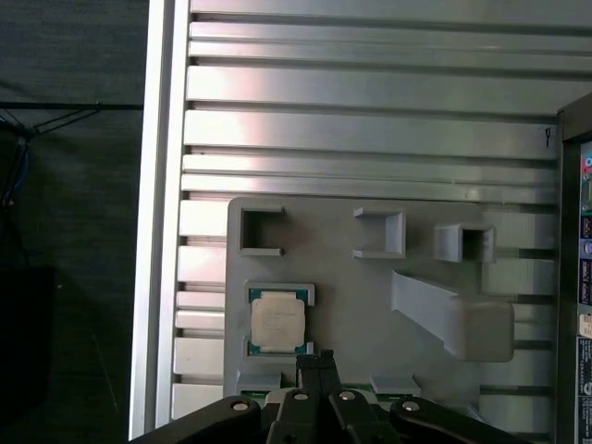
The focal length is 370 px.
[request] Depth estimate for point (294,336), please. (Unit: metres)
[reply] about 0.295m
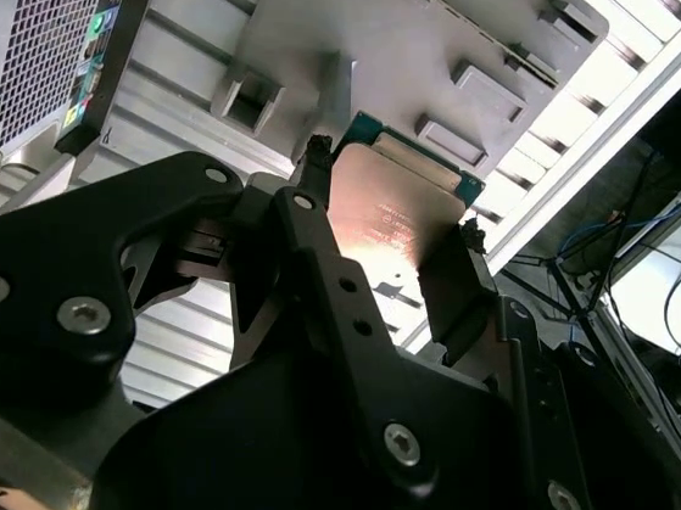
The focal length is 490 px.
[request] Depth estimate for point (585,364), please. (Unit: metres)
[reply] about 0.108m
